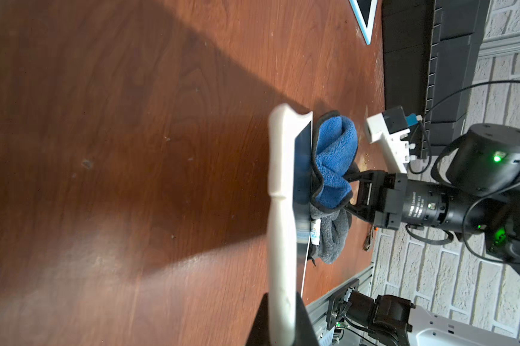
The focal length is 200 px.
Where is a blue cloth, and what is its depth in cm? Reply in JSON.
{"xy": [338, 142], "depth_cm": 28.6}
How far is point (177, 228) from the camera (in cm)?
15.3
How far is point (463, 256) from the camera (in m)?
0.62
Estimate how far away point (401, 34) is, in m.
0.44
